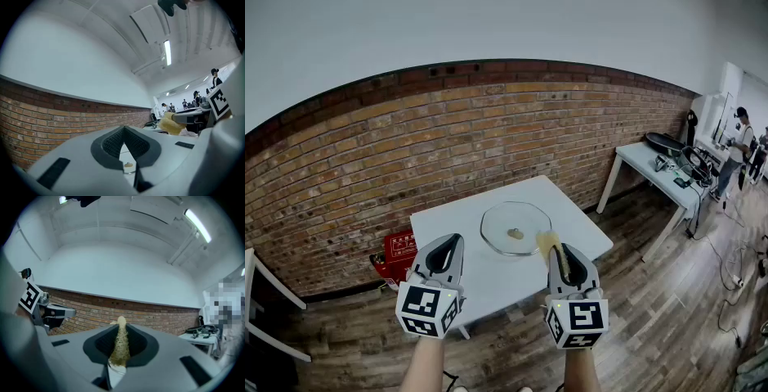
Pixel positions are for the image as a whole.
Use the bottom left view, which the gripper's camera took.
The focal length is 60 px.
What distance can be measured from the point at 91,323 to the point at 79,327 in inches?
8.04

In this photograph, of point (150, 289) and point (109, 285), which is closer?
point (109, 285)

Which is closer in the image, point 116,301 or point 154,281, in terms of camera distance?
point 116,301

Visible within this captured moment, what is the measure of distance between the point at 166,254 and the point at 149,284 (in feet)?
5.405

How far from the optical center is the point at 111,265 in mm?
983

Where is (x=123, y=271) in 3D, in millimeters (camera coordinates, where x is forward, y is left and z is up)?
(963, -3, 401)

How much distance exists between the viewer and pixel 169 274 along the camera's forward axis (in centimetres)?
119.7

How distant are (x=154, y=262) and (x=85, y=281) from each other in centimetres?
159.6

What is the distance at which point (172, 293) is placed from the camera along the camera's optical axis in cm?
99.6

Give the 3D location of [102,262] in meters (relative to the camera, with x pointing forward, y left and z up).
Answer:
(0.983, 0.384, 0.630)

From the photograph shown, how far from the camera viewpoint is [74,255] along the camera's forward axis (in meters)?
0.972

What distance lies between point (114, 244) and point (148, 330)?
1873mm

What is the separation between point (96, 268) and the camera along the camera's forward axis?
3.005 ft

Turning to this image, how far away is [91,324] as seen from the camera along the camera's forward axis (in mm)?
734

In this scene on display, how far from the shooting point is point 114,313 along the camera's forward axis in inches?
33.41

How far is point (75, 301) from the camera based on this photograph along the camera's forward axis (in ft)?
2.632

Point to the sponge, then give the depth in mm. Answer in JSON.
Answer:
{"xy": [120, 345], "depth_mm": 81}

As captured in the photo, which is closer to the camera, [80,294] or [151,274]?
[80,294]
